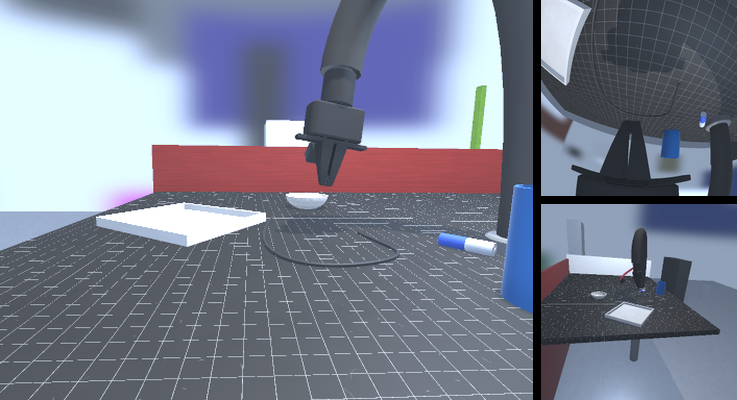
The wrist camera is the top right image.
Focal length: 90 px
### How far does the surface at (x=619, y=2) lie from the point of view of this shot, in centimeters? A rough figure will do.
Around 7cm.

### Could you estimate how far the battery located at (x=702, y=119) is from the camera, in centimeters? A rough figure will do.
Roughly 19cm from the viewpoint.

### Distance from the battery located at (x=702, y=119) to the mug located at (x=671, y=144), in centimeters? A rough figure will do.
Roughly 15cm in a straight line.

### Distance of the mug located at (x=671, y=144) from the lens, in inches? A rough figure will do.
Looks like 11in.

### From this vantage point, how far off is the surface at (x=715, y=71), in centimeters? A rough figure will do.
Estimated at 11cm.

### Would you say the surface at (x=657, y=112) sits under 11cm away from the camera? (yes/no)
no

